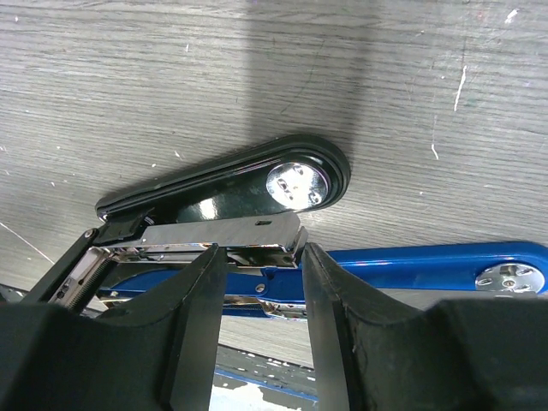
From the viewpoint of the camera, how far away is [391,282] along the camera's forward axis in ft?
0.58

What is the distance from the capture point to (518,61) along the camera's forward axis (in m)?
0.11

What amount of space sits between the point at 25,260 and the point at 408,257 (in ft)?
1.07

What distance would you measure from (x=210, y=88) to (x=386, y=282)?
131 millimetres

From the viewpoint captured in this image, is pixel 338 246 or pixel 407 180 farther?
pixel 338 246

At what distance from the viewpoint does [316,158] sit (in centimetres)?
14.2

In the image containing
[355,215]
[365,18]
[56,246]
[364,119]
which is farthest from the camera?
[56,246]

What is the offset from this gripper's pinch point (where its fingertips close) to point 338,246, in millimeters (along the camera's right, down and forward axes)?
(41, 3, 41)

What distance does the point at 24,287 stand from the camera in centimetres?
35.3

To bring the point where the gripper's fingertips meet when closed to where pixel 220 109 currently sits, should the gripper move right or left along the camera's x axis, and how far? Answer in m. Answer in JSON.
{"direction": "left", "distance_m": 0.020}

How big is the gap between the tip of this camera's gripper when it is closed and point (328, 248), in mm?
58

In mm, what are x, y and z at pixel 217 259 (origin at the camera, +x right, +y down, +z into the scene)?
(-19, 18, 122)

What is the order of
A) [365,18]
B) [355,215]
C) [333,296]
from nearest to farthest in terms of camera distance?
[333,296] < [365,18] < [355,215]

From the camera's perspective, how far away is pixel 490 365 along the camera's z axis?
0.100ft

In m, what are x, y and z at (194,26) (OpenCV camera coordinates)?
(-0.029, -0.071, 0.129)

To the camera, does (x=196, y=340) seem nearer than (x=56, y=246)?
Yes

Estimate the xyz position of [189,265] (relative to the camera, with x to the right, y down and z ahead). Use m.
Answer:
(-0.026, 0.019, 0.111)

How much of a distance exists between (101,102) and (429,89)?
0.15 metres

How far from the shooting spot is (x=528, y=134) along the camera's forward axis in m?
0.12

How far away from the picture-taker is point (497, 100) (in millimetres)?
120

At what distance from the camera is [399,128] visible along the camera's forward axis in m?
0.14

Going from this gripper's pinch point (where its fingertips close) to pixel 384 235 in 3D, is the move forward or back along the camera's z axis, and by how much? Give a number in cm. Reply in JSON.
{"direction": "forward", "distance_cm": 2.7}

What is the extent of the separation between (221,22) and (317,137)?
2.33 inches

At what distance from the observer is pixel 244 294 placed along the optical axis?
8.00 inches

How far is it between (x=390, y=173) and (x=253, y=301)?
0.369 ft

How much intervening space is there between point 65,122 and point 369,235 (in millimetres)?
175

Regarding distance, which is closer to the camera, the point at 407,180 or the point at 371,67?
the point at 371,67
